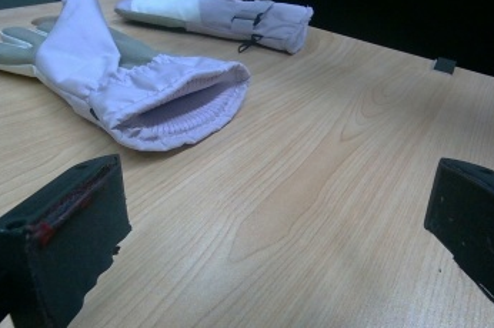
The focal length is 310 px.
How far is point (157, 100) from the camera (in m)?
0.19
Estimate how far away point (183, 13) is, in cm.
36.5
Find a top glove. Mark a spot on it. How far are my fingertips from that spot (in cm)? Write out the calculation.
Where the fingertips would meet: pixel (273, 177), depth ≈ 11.4 cm
Top glove: pixel (266, 23), depth ≈ 34.9 cm
Ahead = object depth - fingertip depth = 34.9 - 11.4 = 23.5 cm
Right of the fingertips ≈ 1.2 cm
Down from the fingertips ≈ -15.9 cm
Total distance = √(ahead² + right² + down²) = √(23.5² + 1.2² + (-15.9)²) = 28.4 cm
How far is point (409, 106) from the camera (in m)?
0.28
